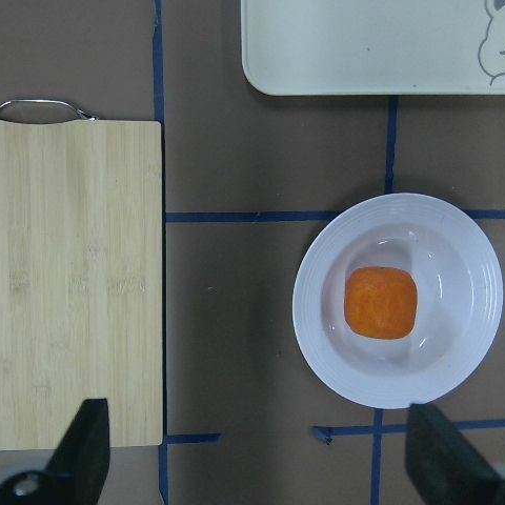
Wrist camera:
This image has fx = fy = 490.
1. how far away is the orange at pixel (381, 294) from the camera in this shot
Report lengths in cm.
From the viewpoint of this photo, the orange at pixel (381, 294) is 47.3 cm away.
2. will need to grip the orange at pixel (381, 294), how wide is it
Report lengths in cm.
The estimated width of the orange at pixel (381, 294) is 6.6 cm.
